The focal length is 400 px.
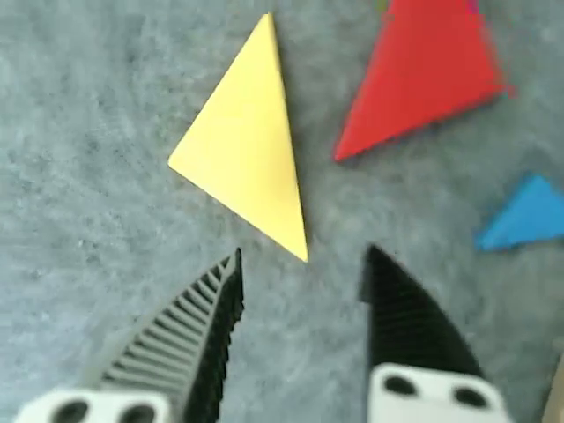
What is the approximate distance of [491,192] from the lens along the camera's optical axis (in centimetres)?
15.0

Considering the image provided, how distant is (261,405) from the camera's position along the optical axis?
0.180m

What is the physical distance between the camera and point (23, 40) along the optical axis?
14.2cm

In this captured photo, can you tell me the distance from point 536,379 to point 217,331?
156mm

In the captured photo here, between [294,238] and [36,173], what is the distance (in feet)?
0.333

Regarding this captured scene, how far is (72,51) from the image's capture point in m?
0.142

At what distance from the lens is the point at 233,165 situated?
5.97 inches

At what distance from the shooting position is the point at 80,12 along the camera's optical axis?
140 mm

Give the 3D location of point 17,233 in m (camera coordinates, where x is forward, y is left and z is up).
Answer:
(0.160, 0.102, -0.011)

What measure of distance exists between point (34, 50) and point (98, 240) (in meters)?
0.072

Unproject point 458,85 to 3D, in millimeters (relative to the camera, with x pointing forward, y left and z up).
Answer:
(142, -65, 43)

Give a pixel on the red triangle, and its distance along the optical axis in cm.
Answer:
(423, 74), 14.2 cm

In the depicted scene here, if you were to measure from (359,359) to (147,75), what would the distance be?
0.467 ft

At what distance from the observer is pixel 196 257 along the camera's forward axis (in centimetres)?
16.2

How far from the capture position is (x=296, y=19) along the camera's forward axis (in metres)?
0.139
